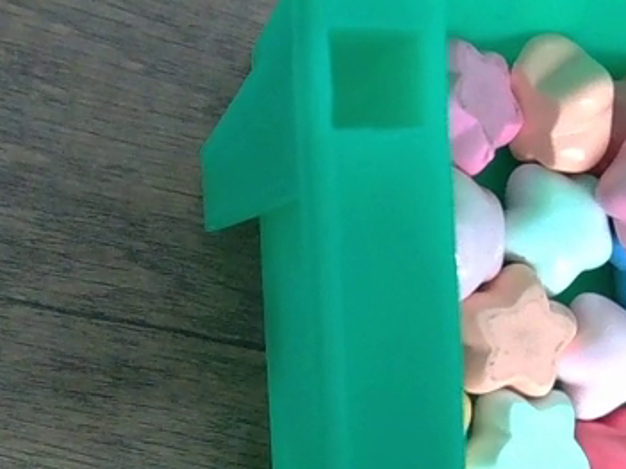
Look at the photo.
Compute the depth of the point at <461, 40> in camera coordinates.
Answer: 12.1 cm.
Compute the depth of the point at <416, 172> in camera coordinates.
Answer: 4.9 cm.
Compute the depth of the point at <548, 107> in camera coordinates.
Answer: 11.8 cm.
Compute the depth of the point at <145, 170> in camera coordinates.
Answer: 12.1 cm.
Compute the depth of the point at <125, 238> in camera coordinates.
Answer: 12.0 cm.
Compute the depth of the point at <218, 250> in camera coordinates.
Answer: 12.3 cm.
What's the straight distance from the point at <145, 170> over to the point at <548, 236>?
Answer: 7.1 cm.
